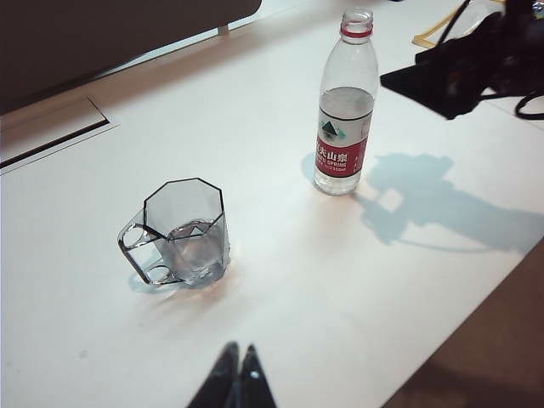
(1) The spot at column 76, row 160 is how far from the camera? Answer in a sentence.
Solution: The camera sees the spot at column 76, row 160 at a depth of 0.579 m.
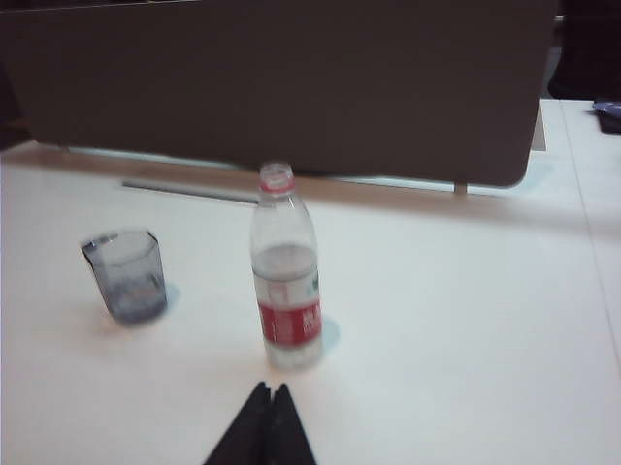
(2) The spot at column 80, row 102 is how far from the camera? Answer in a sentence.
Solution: The camera sees the spot at column 80, row 102 at a depth of 1.020 m.
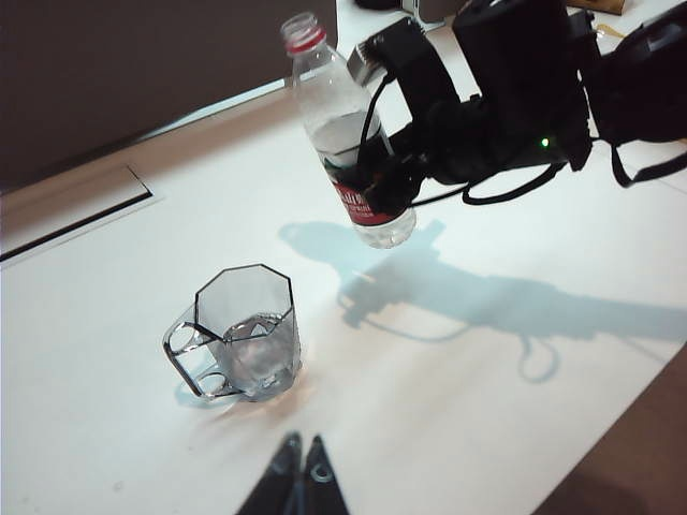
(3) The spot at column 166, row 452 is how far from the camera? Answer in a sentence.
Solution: The camera sees the spot at column 166, row 452 at a depth of 0.410 m.
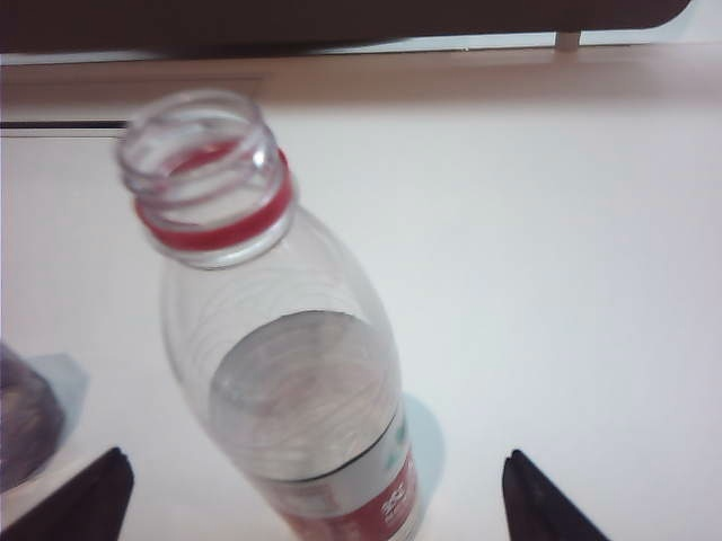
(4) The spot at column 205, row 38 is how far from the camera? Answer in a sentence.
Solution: The camera sees the spot at column 205, row 38 at a depth of 0.585 m.
